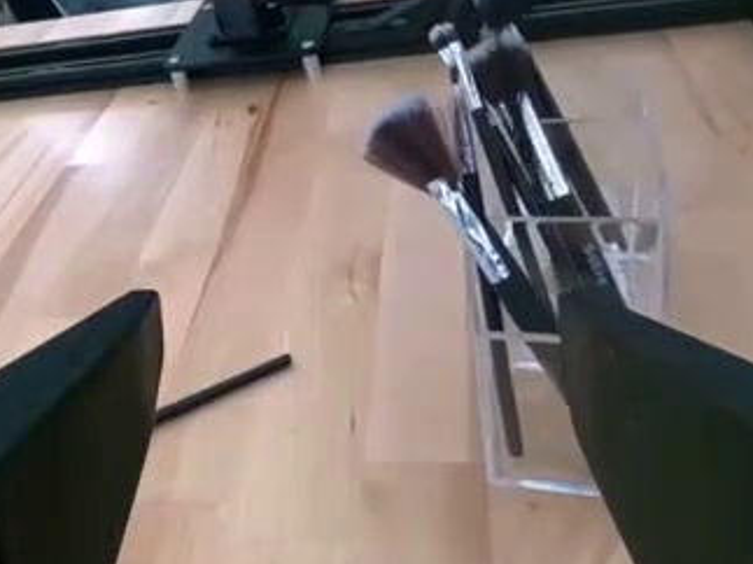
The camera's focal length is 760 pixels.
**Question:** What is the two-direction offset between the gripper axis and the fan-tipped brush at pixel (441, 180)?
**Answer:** Right: 3.9cm, then down: 2.6cm.

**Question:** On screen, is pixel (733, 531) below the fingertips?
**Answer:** Yes.

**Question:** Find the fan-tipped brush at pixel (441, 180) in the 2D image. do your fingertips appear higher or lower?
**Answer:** Lower.

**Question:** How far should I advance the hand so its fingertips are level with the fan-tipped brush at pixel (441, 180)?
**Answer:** 14.6cm.

